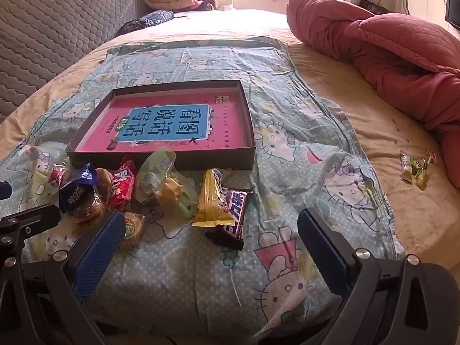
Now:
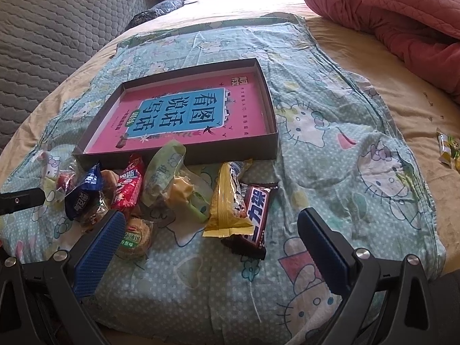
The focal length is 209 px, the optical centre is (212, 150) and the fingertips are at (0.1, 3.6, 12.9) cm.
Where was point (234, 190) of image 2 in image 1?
[218, 191]
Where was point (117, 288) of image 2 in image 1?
[109, 276]
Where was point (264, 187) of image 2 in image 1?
[242, 191]
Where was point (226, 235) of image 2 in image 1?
[212, 225]
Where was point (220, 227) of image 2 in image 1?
[207, 219]
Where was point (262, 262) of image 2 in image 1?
[240, 253]
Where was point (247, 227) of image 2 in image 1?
[230, 220]
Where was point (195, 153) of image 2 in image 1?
[181, 160]
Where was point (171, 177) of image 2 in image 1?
[163, 178]
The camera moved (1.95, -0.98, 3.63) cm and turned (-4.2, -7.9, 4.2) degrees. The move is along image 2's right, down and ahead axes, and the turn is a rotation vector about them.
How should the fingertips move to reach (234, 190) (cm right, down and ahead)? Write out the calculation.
In image 1: (218, 191)
Lens distortion: small
Corrected for the turn = (218, 191) rotated by (4.2, 7.9, -4.2) degrees = (249, 174)
Disparity in y = 174 − 190 = -16 px
Pixels from centre = 174 − 150 = 24 px
Depth = (focal length × move down − pixels from centre × move ahead) ÷ disparity = (209 × (-0.98) − 24 × 3.63) ÷ (-16) = (-204.82 − 87.12) ÷ (-16) = -291.94 ÷ (-16) = 18.2 cm
Right of the camera = (x − centre x) × depth ÷ focal length = (234 − 212) × 18.2 ÷ 209 = 1.9 cm
Down from the camera = (y − centre y) × depth ÷ focal length = (190 − 150) × 18.2 ÷ 209 = 3.5 cm
Offset = (right, down, depth) − fingertips = (1.9, 3.5, 18.2) − (0.1, 3.6, 12.9) = (1.8, -0.1, 5.3) cm
Between the fingers? no
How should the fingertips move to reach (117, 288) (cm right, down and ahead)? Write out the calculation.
In image 1: (109, 276)
Lens distortion: large, but it has little effect on this depth
Corrected for the turn = (109, 276) rotated by (4.2, 7.9, -4.2) degrees = (154, 256)
Disparity in x = 154 − 117 = 37 px
Pixels from centre = 154 − 212 = -58 px
Depth = (focal length × move right − pixels from centre × move ahead) ÷ disparity = (209 × 1.95 − (-58) × 3.63) ÷ 37 = (407.55 − (-210.54)) ÷ 37 = 618.09 ÷ 37 = 16.7 cm
Right of the camera ≈ -10.0 cm
Down from the camera ≈ 14.4 cm
Offset = (right, down, depth) − fingertips = (-10.0, 14.4, 16.7) − (0.1, 3.6, 12.9) = (-10.1, 10.8, 3.8) cm
Between the fingers? no
